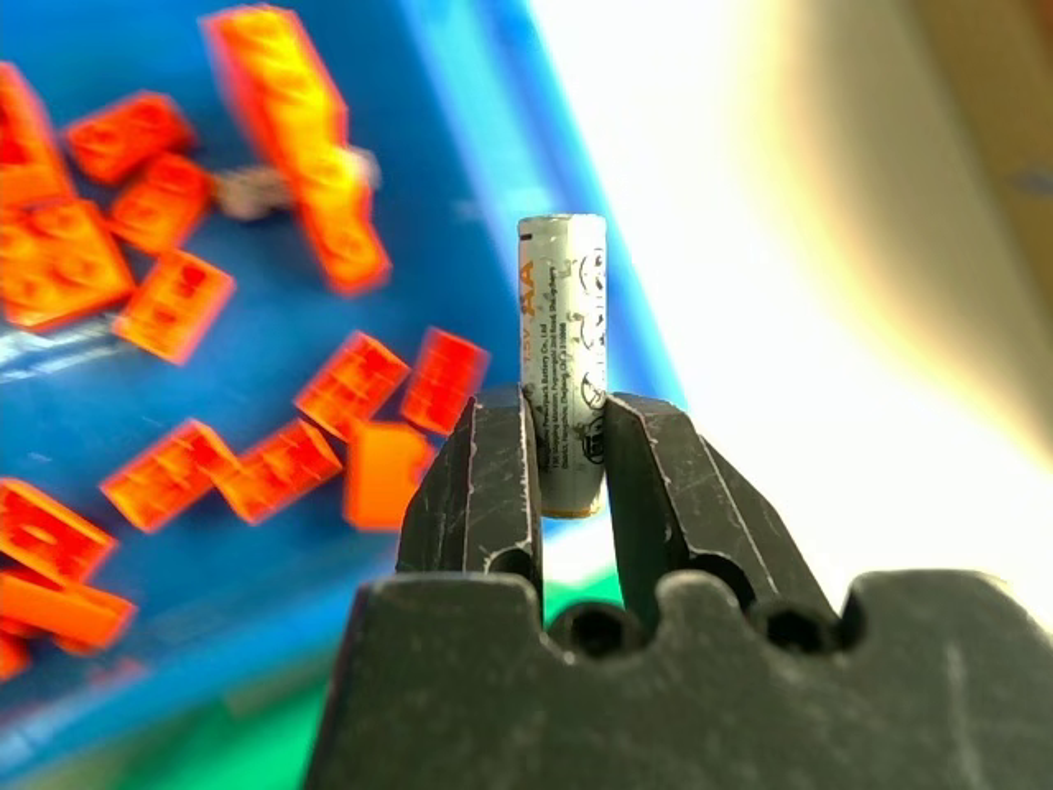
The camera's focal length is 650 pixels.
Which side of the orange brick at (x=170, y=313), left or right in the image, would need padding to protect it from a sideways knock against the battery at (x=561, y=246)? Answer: Right
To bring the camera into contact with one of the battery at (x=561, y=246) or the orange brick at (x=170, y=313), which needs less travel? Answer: The battery
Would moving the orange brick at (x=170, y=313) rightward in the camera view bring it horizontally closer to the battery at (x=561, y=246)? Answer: Yes
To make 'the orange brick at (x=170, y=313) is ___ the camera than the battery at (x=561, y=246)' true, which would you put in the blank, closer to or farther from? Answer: Farther from
